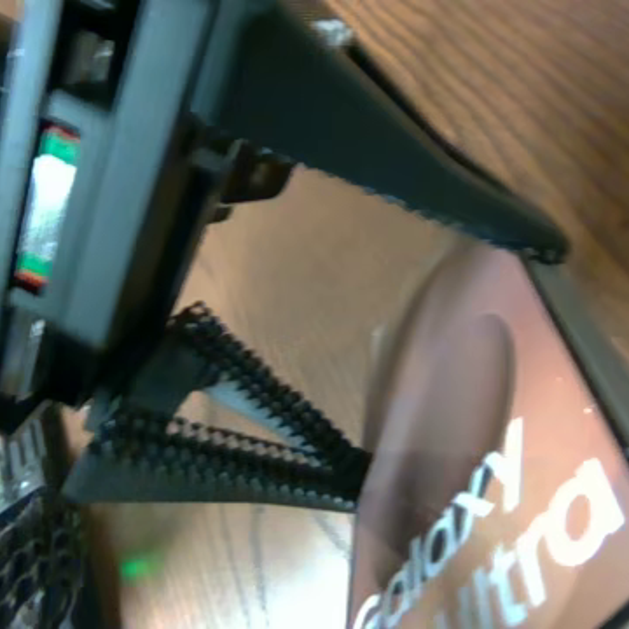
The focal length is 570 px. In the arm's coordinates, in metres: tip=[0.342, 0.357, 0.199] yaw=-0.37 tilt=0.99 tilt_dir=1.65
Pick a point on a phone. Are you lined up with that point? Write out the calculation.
Phone: pixel (542, 521)
Going straight down, the gripper lands at: (557, 550)
Error right in the picture ≈ 0.041 m (measured in the arm's xy plane; from this camera angle, the point appears left of the landing spot)
Error up in the picture ≈ -0.002 m
Picture right, in the arm's axes = (cos(yaw), sin(yaw)) = (cos(-0.37), sin(-0.37)) = (0.932, -0.362)
Picture up, in the arm's axes = (-sin(yaw), cos(yaw)) = (0.362, 0.932)
Move = error right × picture right + error up × picture up = 0.041 × (0.932, -0.362) + (-0.002) × (0.362, 0.932) = (0.037, -0.017) m
Goal = tip + move = (0.342, 0.357) + (0.037, -0.017) = (0.379, 0.340) m
Distance to move = √(0.037² + (-0.017)²) = 0.041 m
Lined up (within 0.02 m)? 0.041 ≥ 0.02, so no
